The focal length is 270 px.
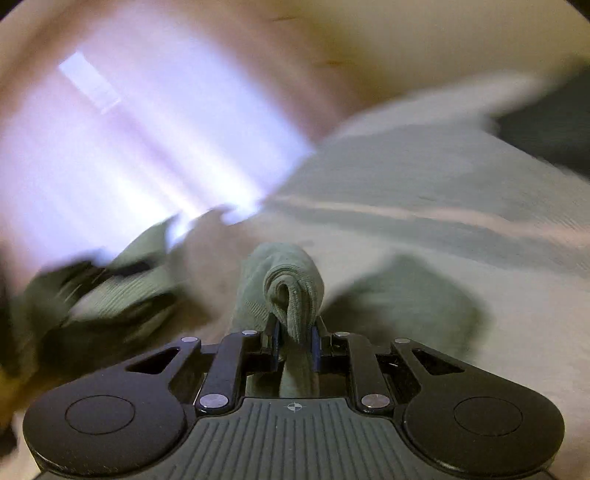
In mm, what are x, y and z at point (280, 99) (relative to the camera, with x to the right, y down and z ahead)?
(-65, -943, 1488)

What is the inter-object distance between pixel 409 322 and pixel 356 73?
1.91 meters

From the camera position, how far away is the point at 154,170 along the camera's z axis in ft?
4.44

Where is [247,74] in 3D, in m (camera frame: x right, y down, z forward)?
(-0.259, -1.059, 1.359)

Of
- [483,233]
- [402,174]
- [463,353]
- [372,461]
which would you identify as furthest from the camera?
[402,174]

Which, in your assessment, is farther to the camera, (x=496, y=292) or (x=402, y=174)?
(x=402, y=174)

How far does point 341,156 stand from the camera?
0.81m

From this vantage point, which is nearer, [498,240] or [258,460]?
[258,460]

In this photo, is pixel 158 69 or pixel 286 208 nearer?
pixel 286 208

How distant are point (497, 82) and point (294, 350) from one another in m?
0.72

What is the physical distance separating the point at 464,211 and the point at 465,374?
32.4cm

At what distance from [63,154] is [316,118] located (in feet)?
5.21

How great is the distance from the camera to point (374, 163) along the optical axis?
2.008ft

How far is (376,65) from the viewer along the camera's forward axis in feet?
5.00

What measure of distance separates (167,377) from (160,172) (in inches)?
61.52

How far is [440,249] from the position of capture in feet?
1.01

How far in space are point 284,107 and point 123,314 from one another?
1486mm

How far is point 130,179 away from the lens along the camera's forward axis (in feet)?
4.31

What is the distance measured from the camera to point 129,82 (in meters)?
1.13

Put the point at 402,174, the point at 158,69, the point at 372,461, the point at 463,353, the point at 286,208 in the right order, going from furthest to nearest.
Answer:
the point at 158,69, the point at 286,208, the point at 402,174, the point at 463,353, the point at 372,461

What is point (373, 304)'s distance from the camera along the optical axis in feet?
1.09

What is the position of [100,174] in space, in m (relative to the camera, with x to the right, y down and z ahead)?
(-1.081, -0.456, 1.237)

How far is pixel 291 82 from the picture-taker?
1.47 m
